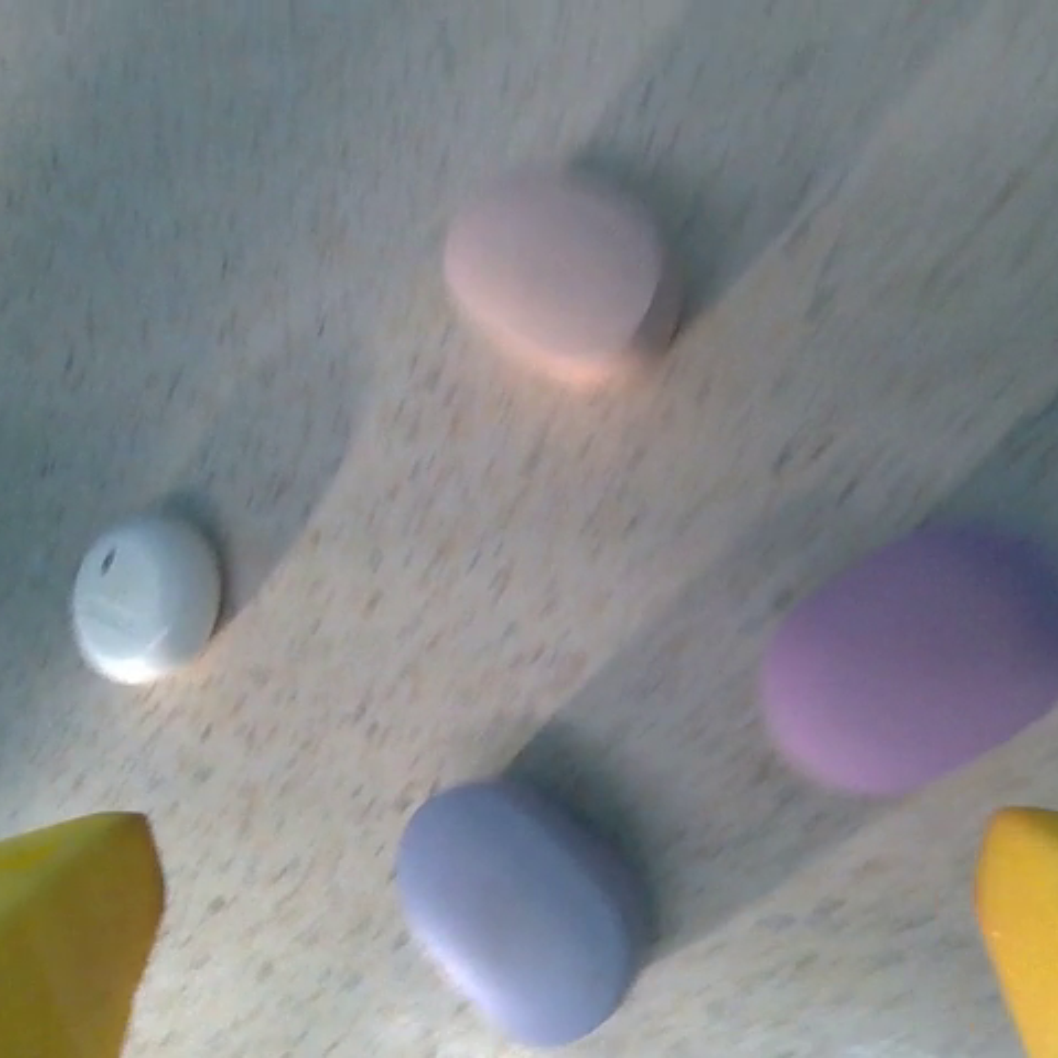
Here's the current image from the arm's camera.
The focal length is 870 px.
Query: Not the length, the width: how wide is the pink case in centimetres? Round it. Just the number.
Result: 6
